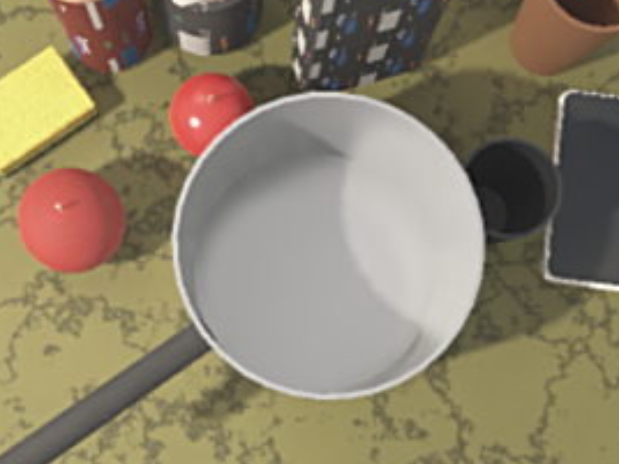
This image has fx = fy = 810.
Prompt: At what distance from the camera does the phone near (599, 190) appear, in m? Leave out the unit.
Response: 0.657

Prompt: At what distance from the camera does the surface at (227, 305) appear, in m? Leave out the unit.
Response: 0.619

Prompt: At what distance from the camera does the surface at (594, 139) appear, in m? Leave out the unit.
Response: 0.665

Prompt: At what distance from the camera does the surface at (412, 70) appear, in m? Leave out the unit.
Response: 0.672

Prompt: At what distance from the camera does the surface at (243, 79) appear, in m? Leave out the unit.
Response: 0.663

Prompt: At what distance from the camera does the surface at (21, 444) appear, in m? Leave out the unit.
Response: 0.461

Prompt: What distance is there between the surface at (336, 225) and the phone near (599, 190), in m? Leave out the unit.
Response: 0.207

